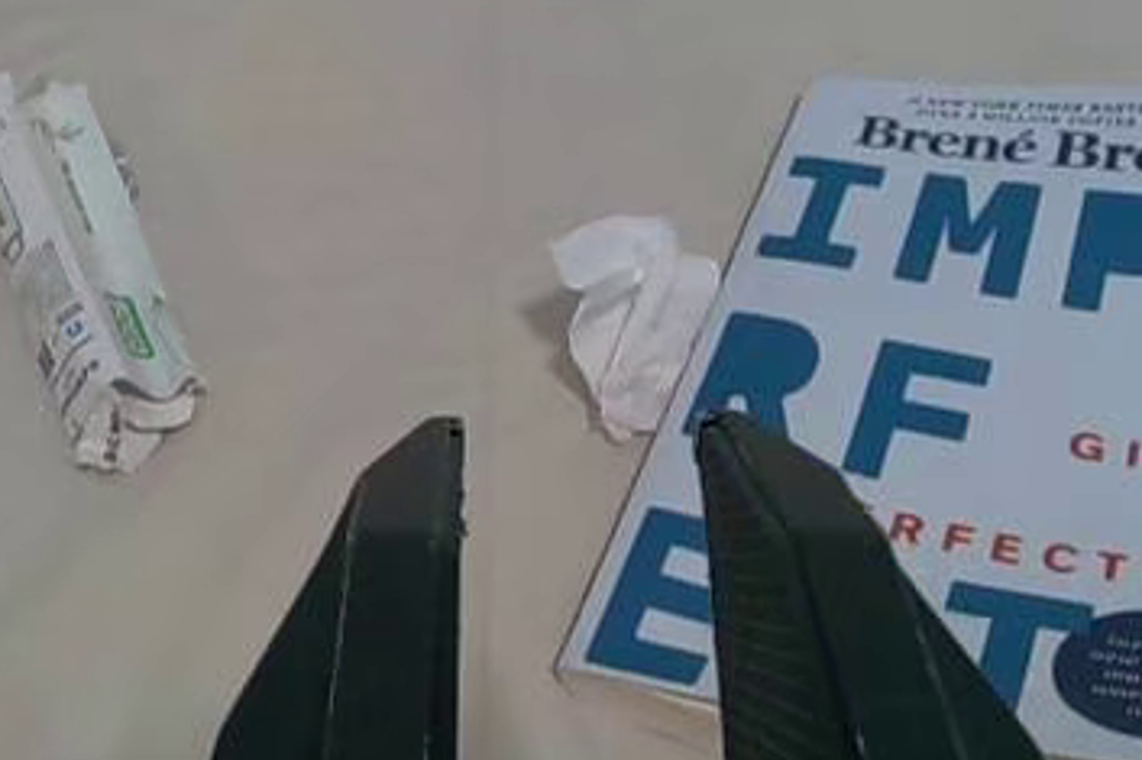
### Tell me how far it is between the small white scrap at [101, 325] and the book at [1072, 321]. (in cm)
23.5 cm

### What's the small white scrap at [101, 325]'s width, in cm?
3.8 cm

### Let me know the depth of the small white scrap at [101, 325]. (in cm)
33.7 cm

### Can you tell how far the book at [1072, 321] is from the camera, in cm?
29.3 cm

